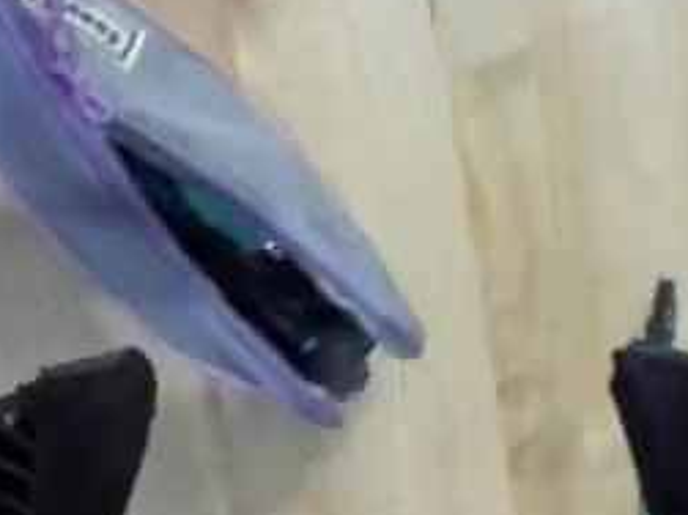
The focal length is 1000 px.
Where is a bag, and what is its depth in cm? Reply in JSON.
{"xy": [105, 121], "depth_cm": 29.0}
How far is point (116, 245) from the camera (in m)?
0.324
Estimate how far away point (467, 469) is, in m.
0.480
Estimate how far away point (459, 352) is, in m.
0.466
